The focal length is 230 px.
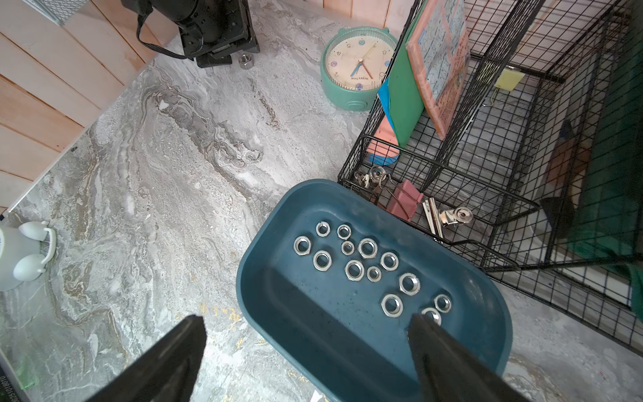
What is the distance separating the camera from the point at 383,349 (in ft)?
0.846

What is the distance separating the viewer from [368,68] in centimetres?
34.7

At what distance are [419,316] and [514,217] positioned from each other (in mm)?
240

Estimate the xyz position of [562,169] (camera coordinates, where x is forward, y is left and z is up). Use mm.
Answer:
(223, -251, 27)

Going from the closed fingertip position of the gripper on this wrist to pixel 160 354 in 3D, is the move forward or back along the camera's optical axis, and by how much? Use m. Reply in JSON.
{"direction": "back", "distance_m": 0.025}

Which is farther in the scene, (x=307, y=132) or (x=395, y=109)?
(x=307, y=132)

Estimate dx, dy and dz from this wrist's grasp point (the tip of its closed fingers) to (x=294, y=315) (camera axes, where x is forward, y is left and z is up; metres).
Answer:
(0.182, 0.019, -0.083)

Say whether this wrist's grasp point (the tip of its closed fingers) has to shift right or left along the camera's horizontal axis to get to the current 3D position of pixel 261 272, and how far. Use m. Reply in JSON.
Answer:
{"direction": "left", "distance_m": 0.059}

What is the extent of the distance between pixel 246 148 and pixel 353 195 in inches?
7.95

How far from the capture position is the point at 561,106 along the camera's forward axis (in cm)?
28.4

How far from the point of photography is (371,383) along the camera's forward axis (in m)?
0.243

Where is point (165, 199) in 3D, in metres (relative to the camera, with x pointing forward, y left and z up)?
(0.353, 0.224, -0.002)

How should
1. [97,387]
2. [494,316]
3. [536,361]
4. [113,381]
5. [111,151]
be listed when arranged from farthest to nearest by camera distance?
[111,151] → [97,387] → [536,361] → [494,316] → [113,381]

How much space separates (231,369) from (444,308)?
0.261 meters

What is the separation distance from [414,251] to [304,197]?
145 mm

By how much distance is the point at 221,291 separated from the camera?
301 millimetres

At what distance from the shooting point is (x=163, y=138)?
0.390 meters

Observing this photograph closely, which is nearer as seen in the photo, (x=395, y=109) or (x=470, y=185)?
(x=395, y=109)

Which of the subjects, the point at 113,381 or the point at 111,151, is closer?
the point at 113,381

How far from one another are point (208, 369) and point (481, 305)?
320mm

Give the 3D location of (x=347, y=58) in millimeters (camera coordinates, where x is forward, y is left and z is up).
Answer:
(357, -61, 207)

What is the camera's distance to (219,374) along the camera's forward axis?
0.272 m

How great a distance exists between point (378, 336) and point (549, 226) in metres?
0.196

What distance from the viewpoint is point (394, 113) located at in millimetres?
246

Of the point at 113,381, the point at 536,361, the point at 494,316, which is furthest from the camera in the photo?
the point at 536,361

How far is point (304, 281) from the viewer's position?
289 mm

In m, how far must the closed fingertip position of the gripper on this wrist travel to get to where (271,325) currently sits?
0.167
